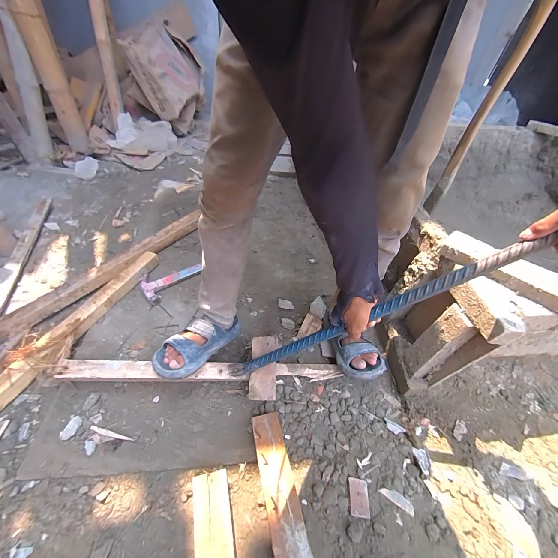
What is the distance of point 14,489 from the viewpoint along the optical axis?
0.49 m

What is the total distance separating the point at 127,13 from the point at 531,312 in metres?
2.29

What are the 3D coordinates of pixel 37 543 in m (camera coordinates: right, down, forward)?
(-0.416, 0.455, 0.432)

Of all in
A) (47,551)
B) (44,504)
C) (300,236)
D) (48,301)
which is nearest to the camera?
(47,551)

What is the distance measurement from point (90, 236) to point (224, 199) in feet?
2.88

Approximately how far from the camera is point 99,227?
105.0 cm

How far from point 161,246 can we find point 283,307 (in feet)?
1.73

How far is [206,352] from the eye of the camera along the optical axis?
24.78 inches

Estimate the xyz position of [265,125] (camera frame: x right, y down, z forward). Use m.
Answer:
(-0.022, -0.246, 0.404)

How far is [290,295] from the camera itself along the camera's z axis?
2.873ft

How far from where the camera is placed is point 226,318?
65.8cm

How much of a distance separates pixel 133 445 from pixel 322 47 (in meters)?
0.74

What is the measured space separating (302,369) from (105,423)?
1.558 feet

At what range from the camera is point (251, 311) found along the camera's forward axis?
0.82m

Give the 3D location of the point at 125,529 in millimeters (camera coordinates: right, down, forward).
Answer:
(-275, 451, 451)

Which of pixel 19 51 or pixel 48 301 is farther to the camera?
pixel 19 51

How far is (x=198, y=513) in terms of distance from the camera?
1.462 feet

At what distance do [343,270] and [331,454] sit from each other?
0.45m

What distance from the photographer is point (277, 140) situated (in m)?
0.43

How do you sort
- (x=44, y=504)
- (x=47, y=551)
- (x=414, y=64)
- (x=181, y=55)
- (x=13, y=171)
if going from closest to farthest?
1. (x=414, y=64)
2. (x=47, y=551)
3. (x=44, y=504)
4. (x=13, y=171)
5. (x=181, y=55)

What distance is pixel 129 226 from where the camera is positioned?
1070mm

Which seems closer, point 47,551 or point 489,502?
point 47,551

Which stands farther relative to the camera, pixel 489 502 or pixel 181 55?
pixel 181 55
